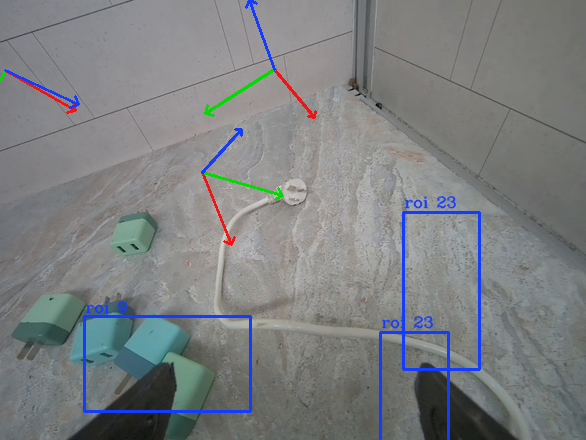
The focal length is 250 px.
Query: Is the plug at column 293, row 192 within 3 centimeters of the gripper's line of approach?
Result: yes
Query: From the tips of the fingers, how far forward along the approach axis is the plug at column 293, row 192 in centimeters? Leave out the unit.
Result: 23.7
